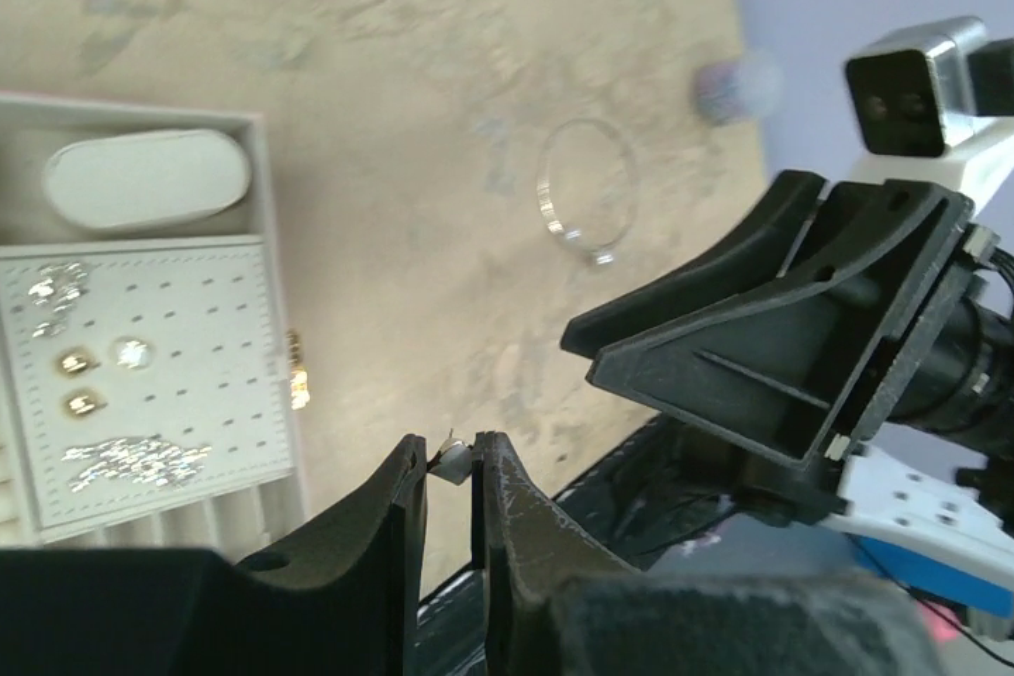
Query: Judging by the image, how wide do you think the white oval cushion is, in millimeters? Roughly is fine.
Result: 35
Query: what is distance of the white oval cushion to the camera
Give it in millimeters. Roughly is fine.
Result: 231
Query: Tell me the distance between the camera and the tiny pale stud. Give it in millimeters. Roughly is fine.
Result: 137
